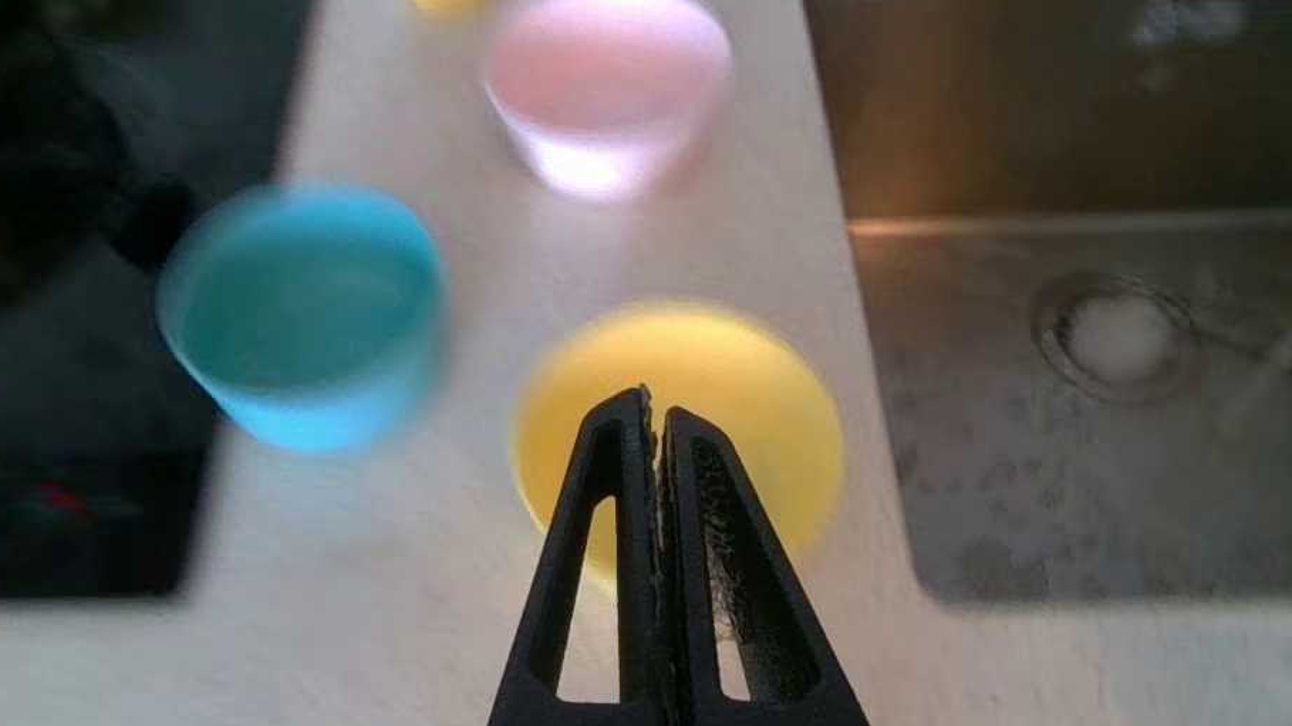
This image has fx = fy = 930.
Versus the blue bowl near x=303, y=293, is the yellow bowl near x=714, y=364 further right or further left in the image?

Right

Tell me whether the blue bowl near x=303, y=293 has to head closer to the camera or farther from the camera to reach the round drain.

Farther

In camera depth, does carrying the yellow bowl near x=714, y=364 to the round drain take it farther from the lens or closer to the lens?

Farther

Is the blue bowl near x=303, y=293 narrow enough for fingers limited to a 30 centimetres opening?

Yes

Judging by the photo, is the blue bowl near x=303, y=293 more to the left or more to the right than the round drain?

Left

